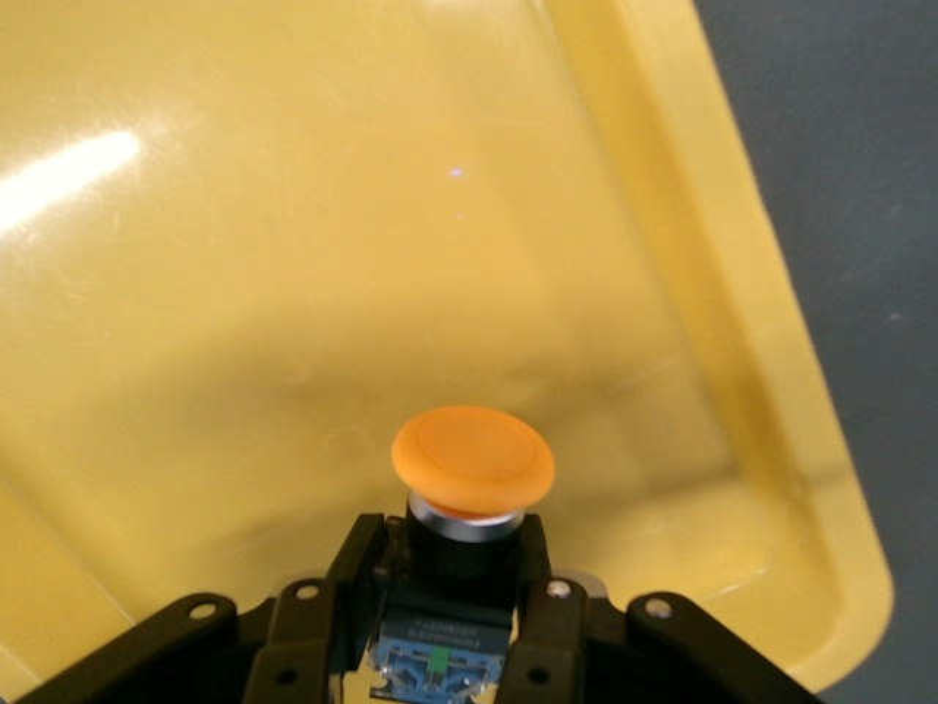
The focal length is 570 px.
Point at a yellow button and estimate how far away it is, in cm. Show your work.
Location: (474, 461)
Opposite edges: (393, 461), (553, 461)
Size in pixels = 553 - 393 = 160 px
Physical size ≈ 3.8 cm
Depth = focal length × physical size / size in pixels = 570 × 3.8 / 160 = 13.5 cm
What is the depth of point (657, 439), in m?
0.182
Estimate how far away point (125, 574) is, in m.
0.197
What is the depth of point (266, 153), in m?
0.153
